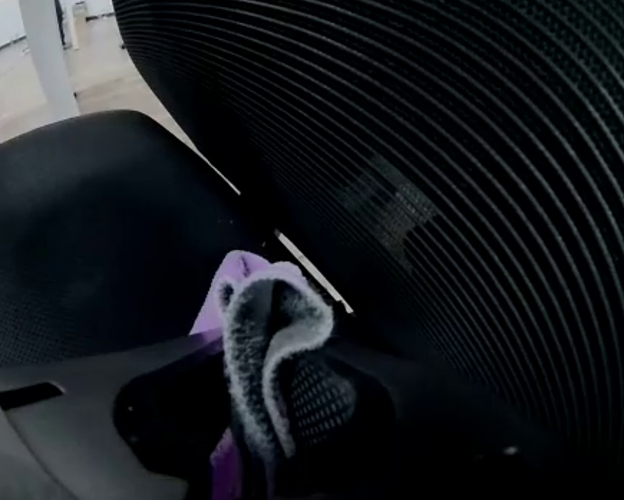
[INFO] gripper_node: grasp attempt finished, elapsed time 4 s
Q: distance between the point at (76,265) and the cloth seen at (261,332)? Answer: 4.6 inches.
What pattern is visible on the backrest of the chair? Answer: Curved, parallel lines
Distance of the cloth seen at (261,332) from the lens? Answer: 3.6 inches.
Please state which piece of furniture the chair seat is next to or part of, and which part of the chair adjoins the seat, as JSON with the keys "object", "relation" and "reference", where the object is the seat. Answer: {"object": "seat", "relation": "next to", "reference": "chair backrest"}
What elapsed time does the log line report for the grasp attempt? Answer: 4 s
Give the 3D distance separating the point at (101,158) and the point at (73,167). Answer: 0.9 inches.
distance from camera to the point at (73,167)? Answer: 3.5 inches.
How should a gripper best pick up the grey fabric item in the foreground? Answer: It should pinch a raised fold gently and lift slowly, so that the fabric does not snag on the chair.
